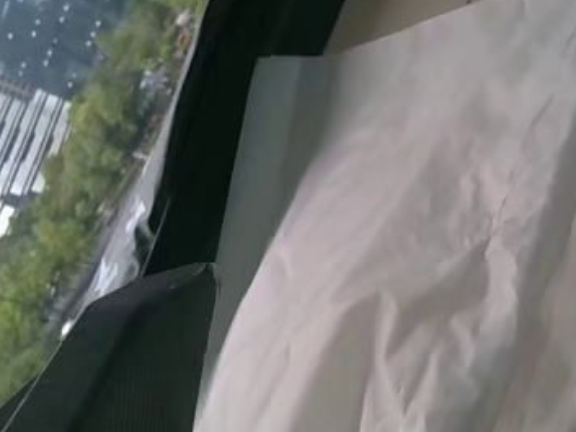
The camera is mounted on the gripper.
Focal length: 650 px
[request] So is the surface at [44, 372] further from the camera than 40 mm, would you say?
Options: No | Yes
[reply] Yes
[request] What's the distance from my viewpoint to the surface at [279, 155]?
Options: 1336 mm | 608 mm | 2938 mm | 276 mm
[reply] 276 mm
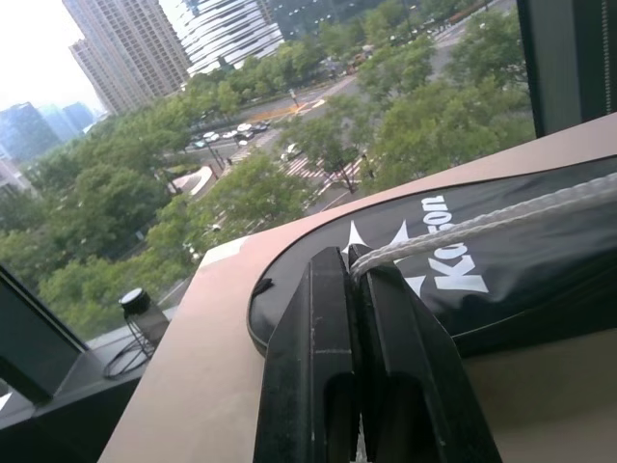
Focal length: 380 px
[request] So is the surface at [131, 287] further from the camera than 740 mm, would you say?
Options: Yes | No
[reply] Yes
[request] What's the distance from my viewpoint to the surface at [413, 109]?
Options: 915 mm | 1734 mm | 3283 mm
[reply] 915 mm
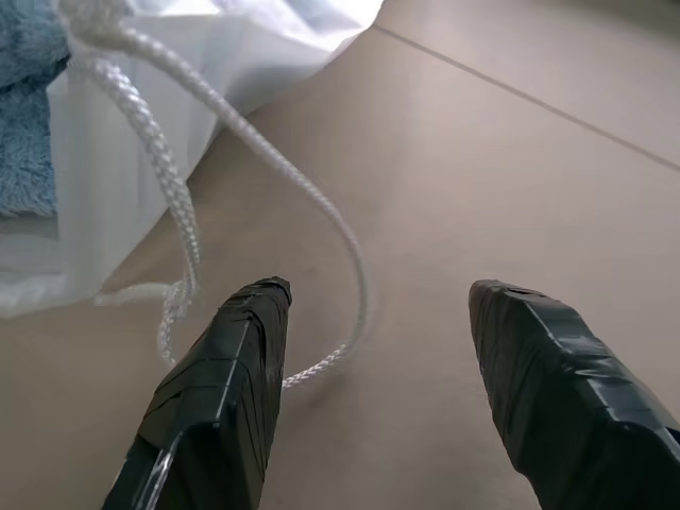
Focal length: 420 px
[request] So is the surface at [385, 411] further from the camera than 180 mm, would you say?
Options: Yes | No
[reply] No
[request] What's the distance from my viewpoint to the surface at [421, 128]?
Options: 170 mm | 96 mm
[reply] 170 mm
